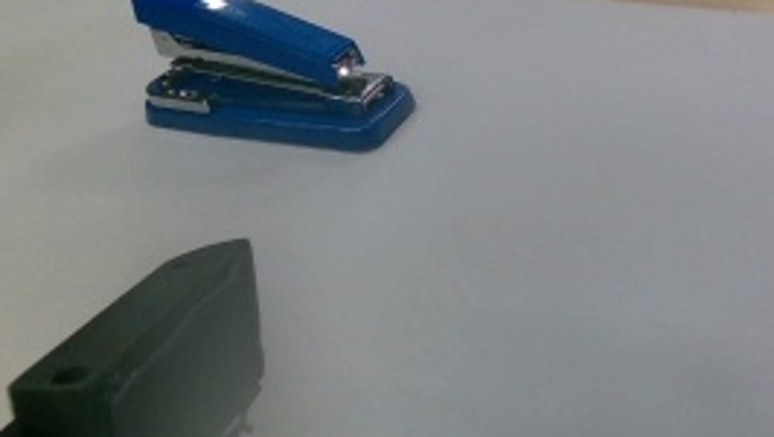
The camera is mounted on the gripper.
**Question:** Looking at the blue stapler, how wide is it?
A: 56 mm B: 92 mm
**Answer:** A

